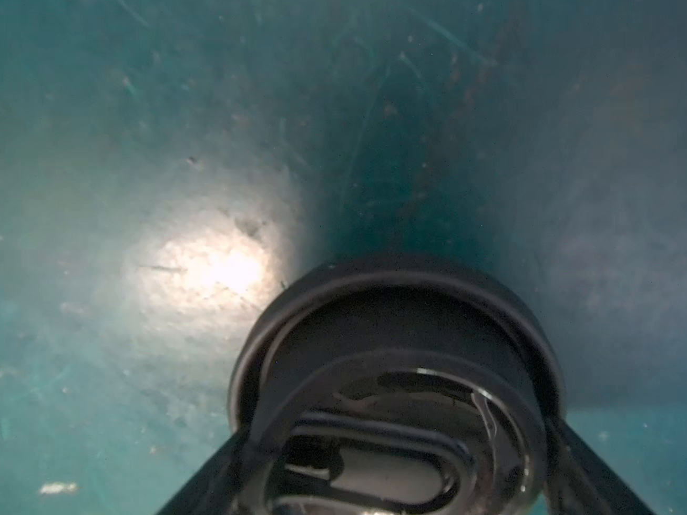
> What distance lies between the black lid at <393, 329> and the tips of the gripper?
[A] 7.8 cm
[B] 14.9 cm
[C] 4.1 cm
C
